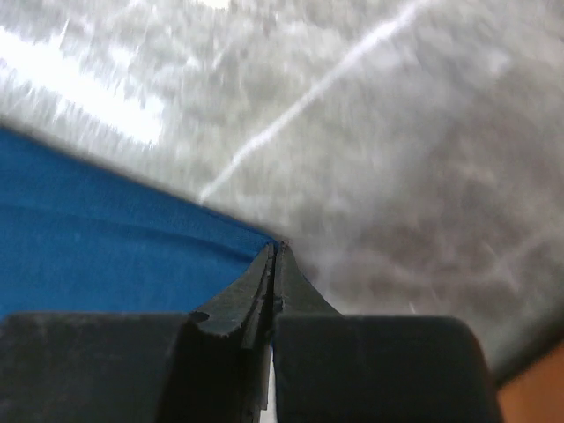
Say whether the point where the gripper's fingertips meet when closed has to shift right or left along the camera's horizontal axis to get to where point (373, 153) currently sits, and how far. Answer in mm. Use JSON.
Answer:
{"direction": "right", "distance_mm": 39}

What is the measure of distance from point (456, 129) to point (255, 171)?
81mm

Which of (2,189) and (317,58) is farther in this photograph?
(2,189)

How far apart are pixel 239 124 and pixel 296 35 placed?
0.125 ft

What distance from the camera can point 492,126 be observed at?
133mm

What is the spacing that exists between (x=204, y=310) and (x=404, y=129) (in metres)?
0.100

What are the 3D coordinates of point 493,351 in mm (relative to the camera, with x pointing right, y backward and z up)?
(111, -185, -77)

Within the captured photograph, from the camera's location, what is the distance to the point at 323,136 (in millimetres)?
135

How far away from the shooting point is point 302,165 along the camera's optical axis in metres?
0.141

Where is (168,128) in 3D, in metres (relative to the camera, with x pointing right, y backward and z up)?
(-0.047, -0.135, 0.032)

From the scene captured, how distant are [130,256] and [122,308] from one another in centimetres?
3.3

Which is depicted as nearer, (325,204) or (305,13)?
(305,13)

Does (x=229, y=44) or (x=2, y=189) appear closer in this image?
(x=229, y=44)

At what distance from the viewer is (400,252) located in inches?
6.24

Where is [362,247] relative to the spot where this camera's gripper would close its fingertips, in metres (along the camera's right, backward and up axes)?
(0.039, -0.008, 0.001)

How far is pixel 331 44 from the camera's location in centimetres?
12.1

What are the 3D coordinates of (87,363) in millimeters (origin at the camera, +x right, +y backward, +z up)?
(-18, -31, -14)

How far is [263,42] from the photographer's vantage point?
121 mm

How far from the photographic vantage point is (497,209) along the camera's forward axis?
0.148 meters

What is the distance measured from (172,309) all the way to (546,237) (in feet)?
0.592

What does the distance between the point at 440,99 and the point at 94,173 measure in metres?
0.141

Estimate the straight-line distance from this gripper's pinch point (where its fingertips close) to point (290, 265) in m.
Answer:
0.032

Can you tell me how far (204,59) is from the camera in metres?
0.124

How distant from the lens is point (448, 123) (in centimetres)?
13.3

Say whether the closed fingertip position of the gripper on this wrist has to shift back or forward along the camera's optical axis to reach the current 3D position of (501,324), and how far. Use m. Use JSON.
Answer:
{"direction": "forward", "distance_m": 0.028}
